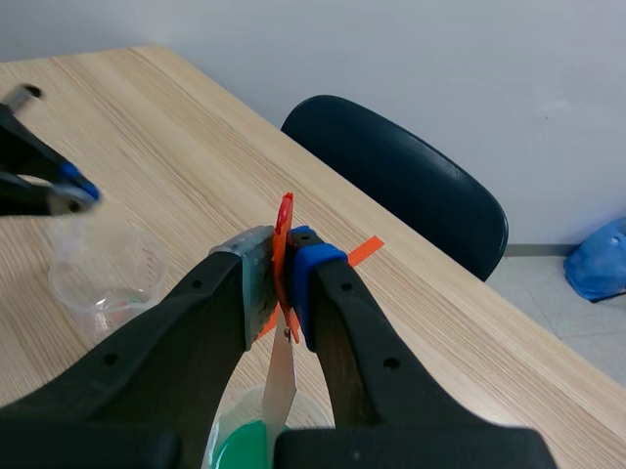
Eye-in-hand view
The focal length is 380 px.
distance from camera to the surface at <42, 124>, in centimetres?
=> 55.8 centimeters
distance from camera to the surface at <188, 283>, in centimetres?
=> 8.8 centimeters
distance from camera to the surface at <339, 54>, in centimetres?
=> 89.3 centimeters
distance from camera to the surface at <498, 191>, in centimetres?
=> 134.7 centimeters
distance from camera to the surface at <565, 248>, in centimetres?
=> 170.2 centimeters
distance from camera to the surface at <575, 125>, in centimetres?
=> 118.7 centimeters
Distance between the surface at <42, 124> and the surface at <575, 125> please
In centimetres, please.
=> 138.0 centimeters
